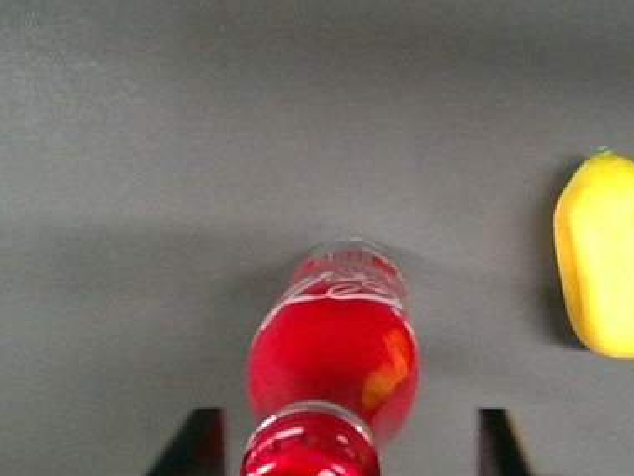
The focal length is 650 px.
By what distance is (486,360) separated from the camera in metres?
0.302

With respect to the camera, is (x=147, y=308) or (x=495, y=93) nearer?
(x=495, y=93)

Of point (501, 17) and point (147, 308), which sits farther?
point (147, 308)

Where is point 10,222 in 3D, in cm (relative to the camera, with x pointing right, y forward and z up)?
(-14.0, 31.3, 0.7)

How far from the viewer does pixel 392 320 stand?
0.180m

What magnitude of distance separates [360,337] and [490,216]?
0.148 metres

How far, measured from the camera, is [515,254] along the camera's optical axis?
0.295 meters

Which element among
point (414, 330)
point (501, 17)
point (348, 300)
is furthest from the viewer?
point (414, 330)

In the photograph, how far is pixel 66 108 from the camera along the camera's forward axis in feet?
0.996

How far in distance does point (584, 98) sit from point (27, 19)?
0.254m

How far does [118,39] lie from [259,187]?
9.1cm

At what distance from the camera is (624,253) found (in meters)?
0.250

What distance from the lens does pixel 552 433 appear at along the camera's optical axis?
0.304 m

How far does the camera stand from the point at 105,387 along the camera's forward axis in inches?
12.58

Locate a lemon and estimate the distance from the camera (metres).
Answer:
[618, 256], 0.251 metres

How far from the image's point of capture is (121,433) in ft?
1.055

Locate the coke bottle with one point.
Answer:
(327,394)

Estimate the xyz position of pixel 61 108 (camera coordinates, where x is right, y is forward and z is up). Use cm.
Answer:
(-11.5, 30.4, 5.9)

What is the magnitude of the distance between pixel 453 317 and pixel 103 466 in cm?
18.2
